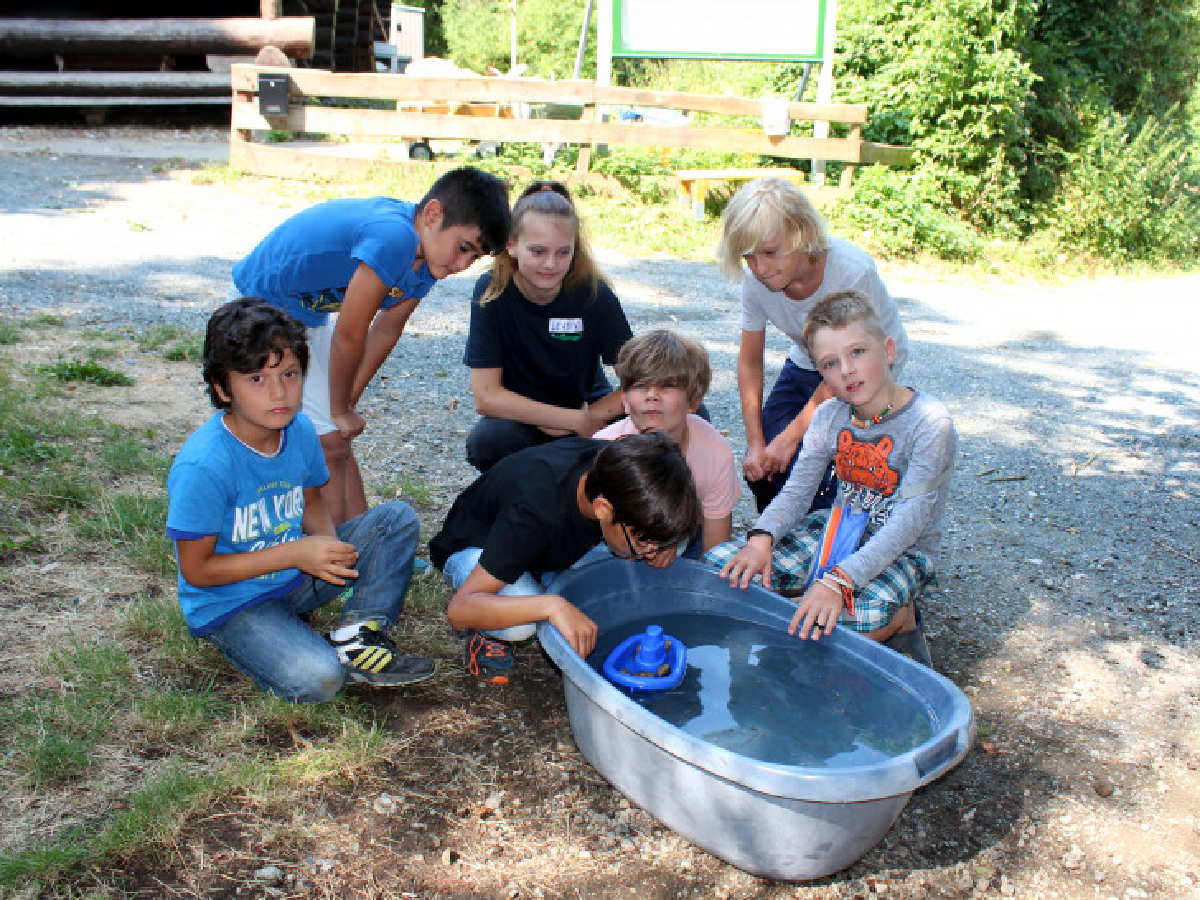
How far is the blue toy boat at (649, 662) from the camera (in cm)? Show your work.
Edges: (604, 661), (686, 661)
Physical size: about 20.2 cm
Size in the image = 686 - 604 = 82 px
Focal length: about 980 px
Depth = focal length * physical size / size in the image = 980 * 20.2 / 82 = 241.4 cm
